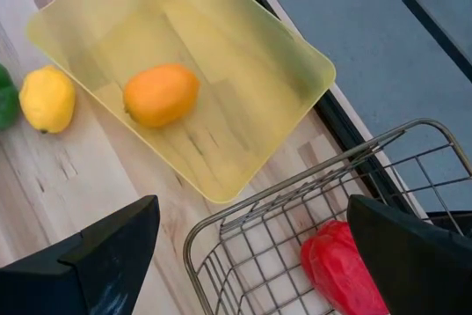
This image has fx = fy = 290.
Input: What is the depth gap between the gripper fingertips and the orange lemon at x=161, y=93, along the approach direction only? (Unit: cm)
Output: The approach-axis offset between the TCP and the orange lemon at x=161, y=93 is 18.5 cm.
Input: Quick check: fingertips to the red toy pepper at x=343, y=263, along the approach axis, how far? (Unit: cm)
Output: The remaining forward travel before the fingers are even with the red toy pepper at x=343, y=263 is 9.8 cm.
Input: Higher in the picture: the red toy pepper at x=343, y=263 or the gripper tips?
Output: The gripper tips are higher in the picture.
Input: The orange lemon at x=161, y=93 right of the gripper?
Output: no
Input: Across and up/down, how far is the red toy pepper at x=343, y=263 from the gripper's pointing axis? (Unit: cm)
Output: Aligning the claw with the red toy pepper at x=343, y=263 in the tool frame takes 8.6 cm to the right and 10.9 cm down.
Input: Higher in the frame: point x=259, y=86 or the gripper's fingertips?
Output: Point x=259, y=86 is higher in the frame.
